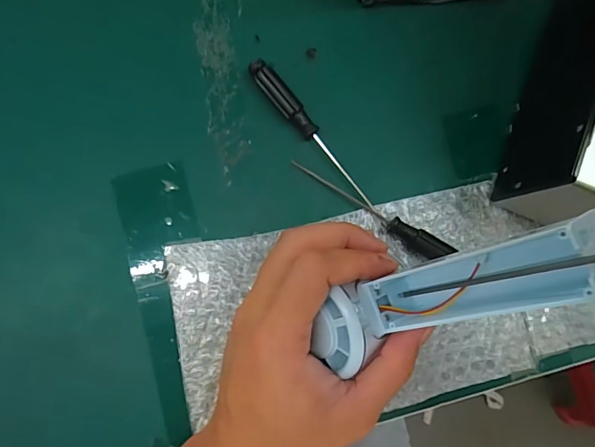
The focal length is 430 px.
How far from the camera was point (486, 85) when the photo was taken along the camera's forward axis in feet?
0.972

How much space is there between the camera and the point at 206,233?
0.266 meters

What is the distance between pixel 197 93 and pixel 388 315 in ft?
0.598

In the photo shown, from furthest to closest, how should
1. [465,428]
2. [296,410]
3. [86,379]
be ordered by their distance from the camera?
1. [465,428]
2. [86,379]
3. [296,410]

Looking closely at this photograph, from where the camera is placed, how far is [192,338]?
0.835 feet

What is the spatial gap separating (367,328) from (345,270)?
0.030 m

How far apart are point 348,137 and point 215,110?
0.088 m

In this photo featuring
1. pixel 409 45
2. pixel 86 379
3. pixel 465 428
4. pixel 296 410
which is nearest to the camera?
pixel 296 410

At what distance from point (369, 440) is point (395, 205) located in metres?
0.267

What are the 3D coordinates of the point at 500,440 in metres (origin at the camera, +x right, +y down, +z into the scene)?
(0.458, 0.487, 0.963)

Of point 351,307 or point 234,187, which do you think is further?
point 234,187

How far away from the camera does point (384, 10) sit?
0.291 metres

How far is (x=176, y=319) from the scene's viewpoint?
0.837 ft

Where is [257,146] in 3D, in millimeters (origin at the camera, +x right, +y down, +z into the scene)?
(-26, -49, 275)

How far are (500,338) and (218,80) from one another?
0.812ft

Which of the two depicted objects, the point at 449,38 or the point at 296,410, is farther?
the point at 449,38

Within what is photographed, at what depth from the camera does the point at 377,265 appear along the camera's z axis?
0.668 ft

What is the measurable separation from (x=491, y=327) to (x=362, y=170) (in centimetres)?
13.2

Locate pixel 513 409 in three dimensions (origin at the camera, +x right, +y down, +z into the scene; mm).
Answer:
(488, 421, 967)

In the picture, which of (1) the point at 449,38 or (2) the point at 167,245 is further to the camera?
(1) the point at 449,38

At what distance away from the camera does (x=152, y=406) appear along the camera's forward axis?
250 millimetres

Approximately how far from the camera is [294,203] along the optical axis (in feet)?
0.897

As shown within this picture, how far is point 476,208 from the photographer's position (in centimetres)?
28.7
